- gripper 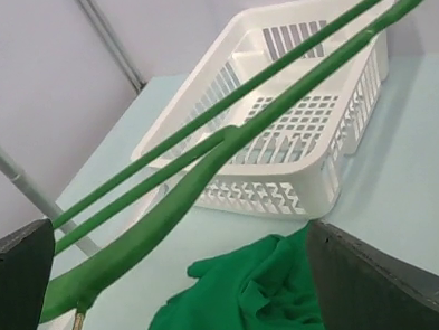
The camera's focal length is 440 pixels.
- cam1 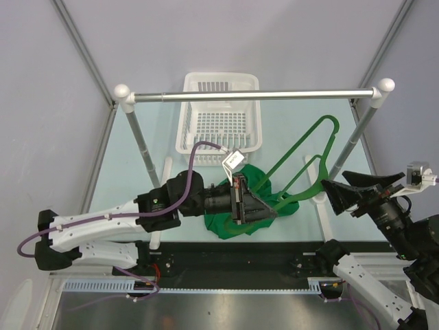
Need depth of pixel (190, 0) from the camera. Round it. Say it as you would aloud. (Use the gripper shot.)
Thirty-seven inches.
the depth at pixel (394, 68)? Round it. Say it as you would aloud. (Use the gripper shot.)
Thirty-two inches.
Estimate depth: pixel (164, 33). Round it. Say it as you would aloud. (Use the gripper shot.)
Forty-two inches.
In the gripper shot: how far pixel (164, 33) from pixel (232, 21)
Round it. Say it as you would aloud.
Nine inches.
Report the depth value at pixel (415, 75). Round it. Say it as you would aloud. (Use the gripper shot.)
Thirty inches.
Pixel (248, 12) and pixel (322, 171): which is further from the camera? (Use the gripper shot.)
Pixel (248, 12).
